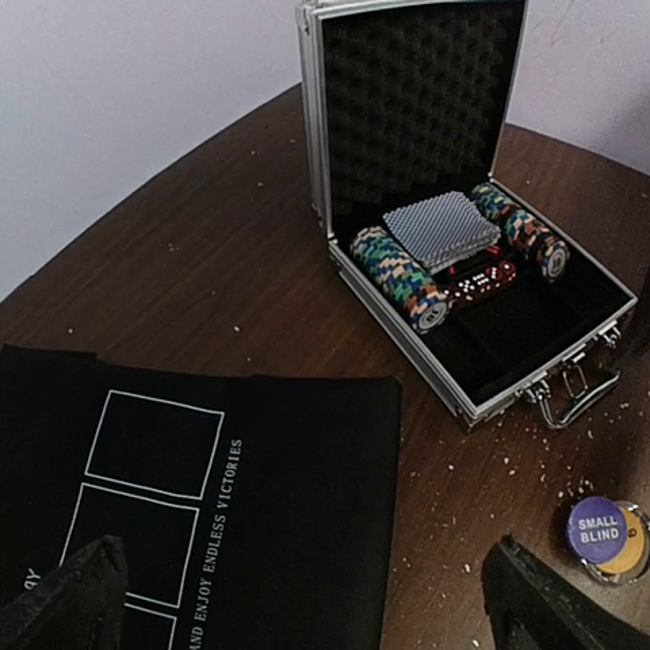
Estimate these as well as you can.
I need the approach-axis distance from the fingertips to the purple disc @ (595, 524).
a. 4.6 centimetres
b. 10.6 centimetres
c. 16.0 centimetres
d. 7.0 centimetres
b. 10.6 centimetres
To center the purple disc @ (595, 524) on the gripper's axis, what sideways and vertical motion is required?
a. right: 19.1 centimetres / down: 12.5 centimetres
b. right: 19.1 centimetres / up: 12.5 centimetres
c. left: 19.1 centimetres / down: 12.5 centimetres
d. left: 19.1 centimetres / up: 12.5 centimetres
a. right: 19.1 centimetres / down: 12.5 centimetres
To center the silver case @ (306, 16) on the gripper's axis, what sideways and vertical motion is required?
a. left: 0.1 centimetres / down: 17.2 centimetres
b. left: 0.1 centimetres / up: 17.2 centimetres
b. left: 0.1 centimetres / up: 17.2 centimetres
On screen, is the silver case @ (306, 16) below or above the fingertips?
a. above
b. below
a. above
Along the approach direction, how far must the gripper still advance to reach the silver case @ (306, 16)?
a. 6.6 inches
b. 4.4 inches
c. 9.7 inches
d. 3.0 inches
c. 9.7 inches
